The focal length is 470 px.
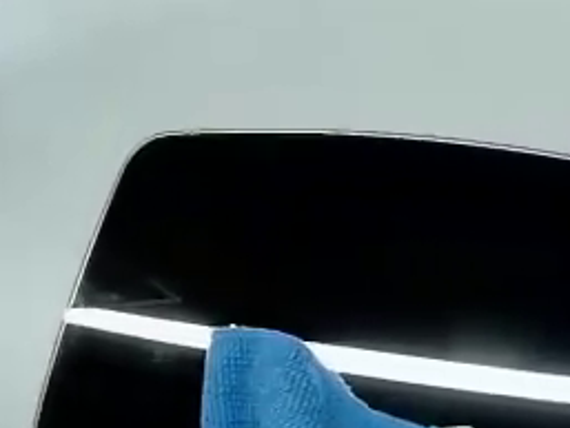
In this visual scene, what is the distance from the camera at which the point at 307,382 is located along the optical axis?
108mm

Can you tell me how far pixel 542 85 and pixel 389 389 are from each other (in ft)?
0.47

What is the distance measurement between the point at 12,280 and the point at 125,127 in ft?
0.32

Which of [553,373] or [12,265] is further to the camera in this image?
[12,265]

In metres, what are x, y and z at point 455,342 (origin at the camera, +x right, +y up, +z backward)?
(0.051, -0.036, -0.128)

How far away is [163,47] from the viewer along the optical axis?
10.26 inches

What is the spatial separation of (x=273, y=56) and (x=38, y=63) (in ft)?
0.68

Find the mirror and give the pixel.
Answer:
[422,251]

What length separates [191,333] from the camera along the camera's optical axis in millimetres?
155

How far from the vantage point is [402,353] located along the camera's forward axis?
0.13m

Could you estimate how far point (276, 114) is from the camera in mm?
201

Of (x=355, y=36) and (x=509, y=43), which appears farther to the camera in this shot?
(x=355, y=36)

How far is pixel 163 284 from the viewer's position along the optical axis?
0.555 feet

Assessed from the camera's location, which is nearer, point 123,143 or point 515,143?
point 515,143

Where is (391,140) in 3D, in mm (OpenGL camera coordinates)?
(40, 29, -173)

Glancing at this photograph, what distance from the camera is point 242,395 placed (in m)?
0.11

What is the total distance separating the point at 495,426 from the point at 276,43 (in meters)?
0.20

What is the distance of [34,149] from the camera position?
0.836ft
